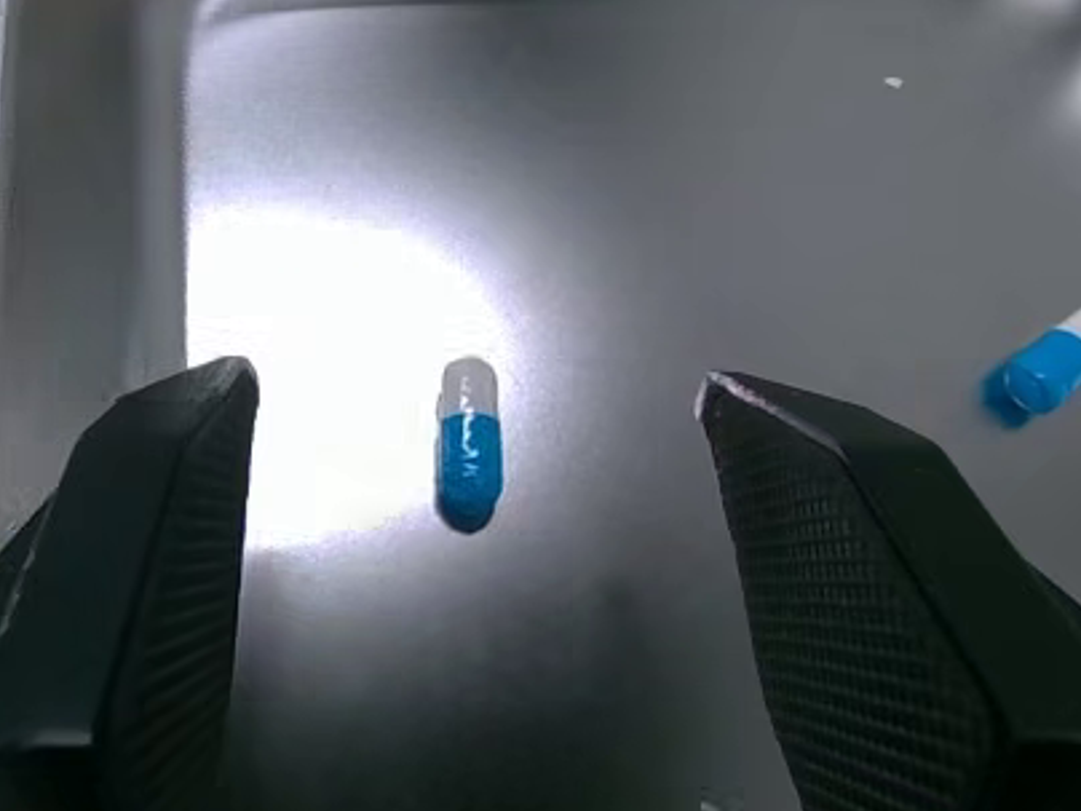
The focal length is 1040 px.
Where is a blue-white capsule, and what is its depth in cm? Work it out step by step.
Location: (464, 453)
Edge pixels: (468, 357), (468, 533)
Size in pixels = 533 - 357 = 176 px
Actual size ≈ 2.3 cm
Depth = focal length * actual size / size in pixels = 1040 * 2.3 / 176 = 13.6 cm
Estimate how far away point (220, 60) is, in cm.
15.4
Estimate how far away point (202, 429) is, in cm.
9.2
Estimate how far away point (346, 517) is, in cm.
12.6
